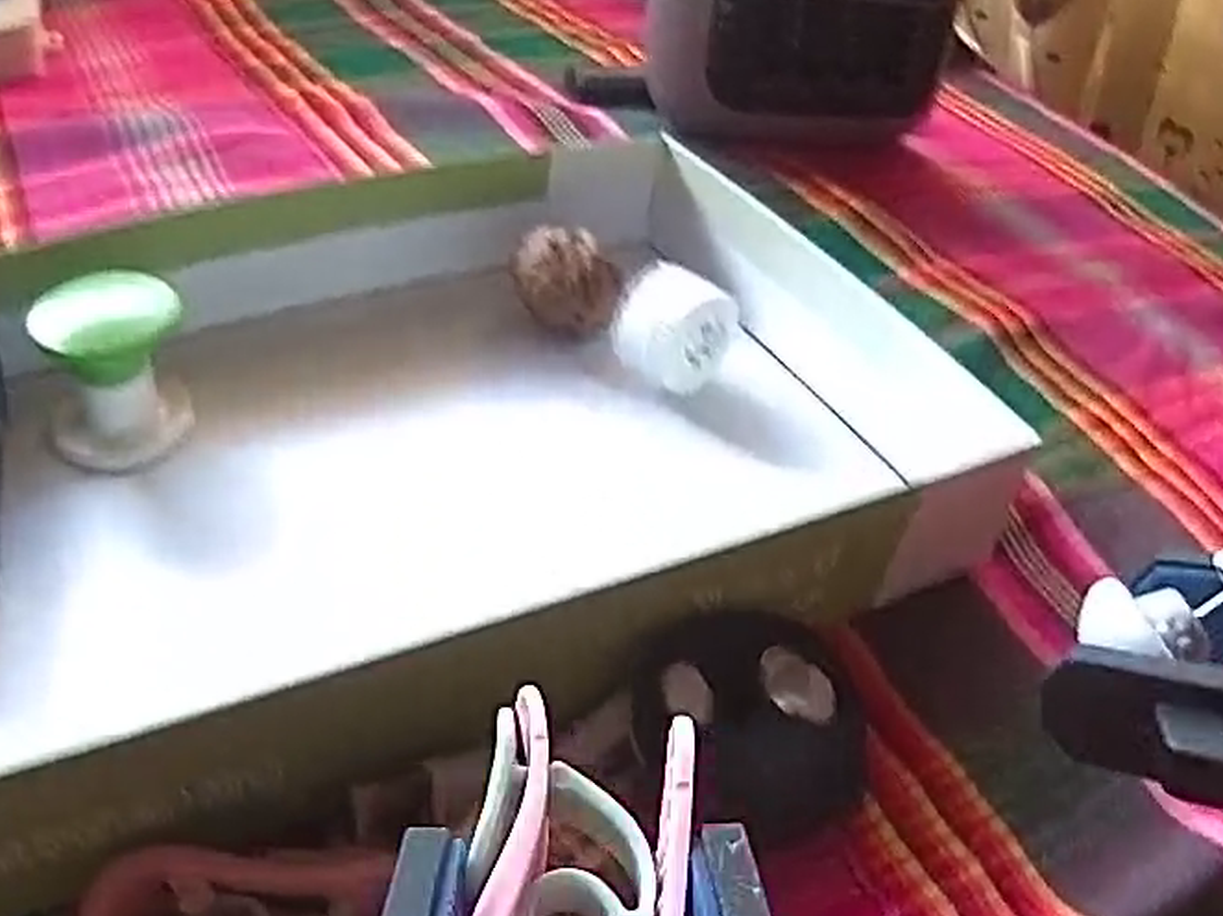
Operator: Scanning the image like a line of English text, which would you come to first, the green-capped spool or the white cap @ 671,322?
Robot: the green-capped spool
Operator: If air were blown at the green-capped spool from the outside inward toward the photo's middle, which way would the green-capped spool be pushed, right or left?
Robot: right
